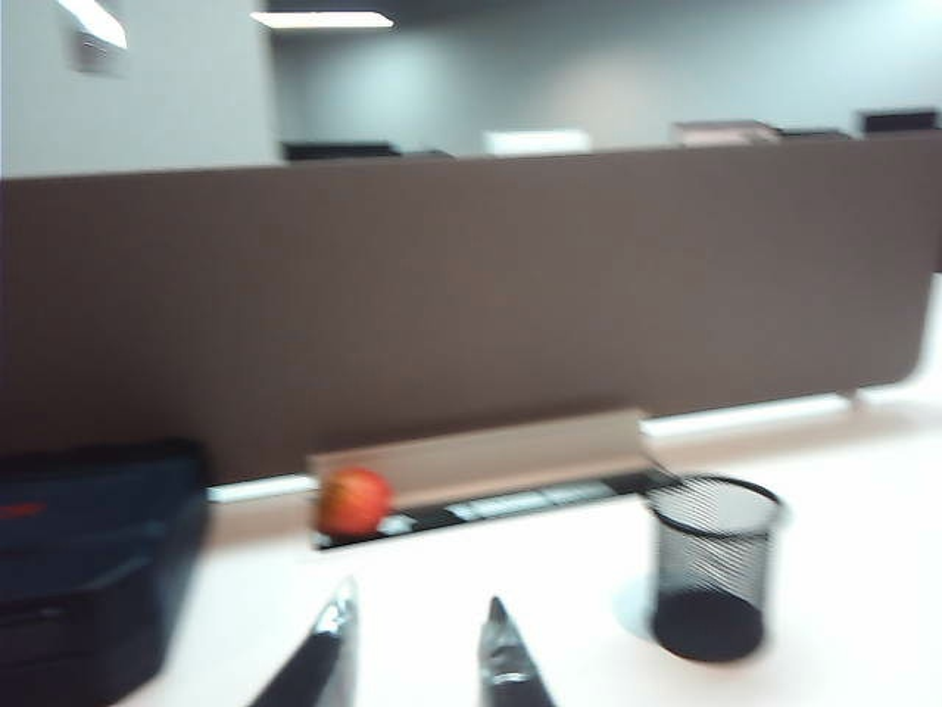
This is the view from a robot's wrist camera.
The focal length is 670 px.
The along-axis distance from the fingertips to the basket at (714, 563) works out to 24.7 centimetres.
Seen from the wrist camera, the basket at (714, 563) is offset from the fingertips by 15.4 centimetres to the right.
